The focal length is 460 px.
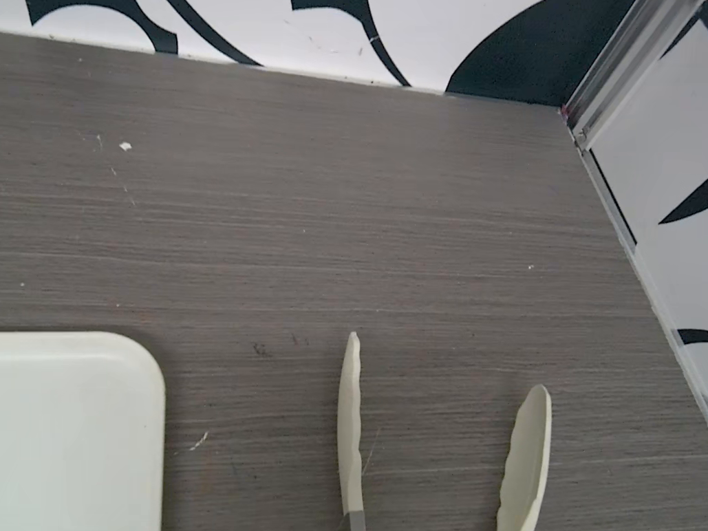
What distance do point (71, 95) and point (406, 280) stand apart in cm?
28.1

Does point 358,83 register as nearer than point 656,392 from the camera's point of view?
No

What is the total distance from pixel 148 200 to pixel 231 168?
0.064 metres

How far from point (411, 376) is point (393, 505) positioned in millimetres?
74

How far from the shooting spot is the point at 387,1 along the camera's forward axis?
0.440 meters

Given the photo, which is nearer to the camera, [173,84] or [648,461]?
[648,461]

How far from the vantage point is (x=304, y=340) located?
0.909ft

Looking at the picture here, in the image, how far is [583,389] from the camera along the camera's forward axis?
30.9 centimetres

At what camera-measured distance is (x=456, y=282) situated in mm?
336

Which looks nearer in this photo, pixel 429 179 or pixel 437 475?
pixel 437 475

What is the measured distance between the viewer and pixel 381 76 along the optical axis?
1.594 ft

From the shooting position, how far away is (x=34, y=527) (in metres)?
0.184

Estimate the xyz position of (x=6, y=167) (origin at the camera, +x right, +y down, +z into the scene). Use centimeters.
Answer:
(-22.8, -5.9, 29.7)

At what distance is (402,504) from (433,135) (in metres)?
0.300

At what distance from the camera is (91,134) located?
0.332 meters

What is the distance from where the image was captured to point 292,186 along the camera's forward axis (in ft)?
1.151

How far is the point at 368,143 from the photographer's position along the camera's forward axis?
0.402 m

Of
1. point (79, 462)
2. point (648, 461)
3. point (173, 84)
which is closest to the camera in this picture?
point (79, 462)

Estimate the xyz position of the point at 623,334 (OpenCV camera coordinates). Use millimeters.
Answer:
(194, 49, 348)

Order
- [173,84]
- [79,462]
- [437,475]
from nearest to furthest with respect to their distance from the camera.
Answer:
[79,462] < [437,475] < [173,84]

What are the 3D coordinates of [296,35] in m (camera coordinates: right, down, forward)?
(-0.055, -0.193, 0.447)

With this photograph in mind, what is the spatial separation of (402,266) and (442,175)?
0.105 meters

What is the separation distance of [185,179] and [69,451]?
0.613ft
